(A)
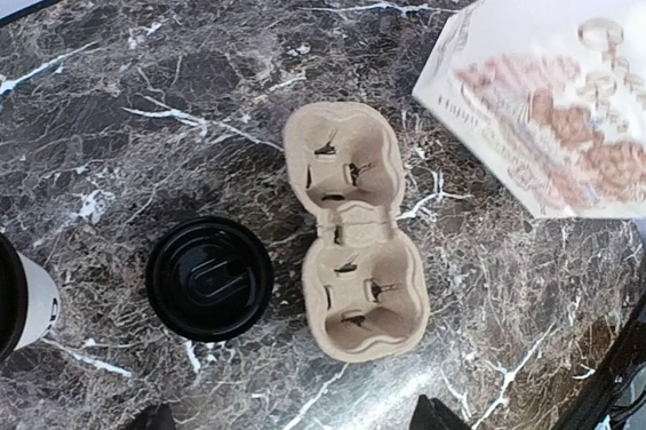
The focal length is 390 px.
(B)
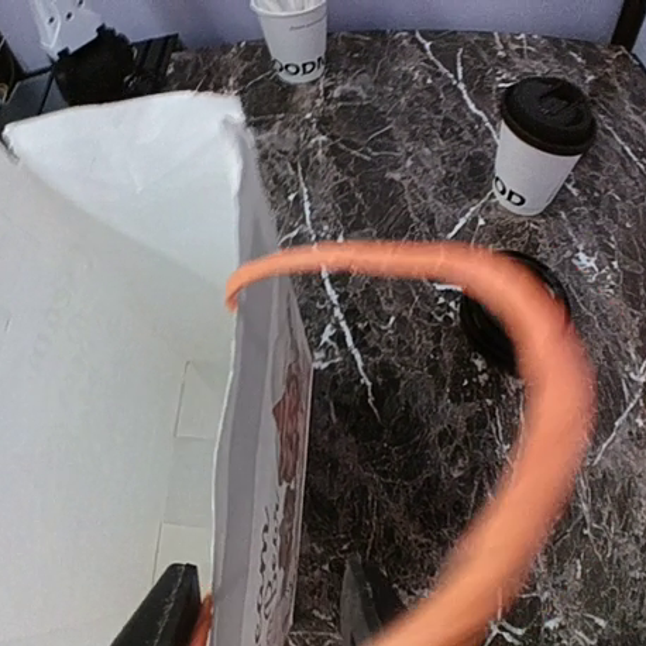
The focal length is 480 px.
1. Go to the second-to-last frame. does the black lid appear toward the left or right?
left
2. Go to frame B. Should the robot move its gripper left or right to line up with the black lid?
right
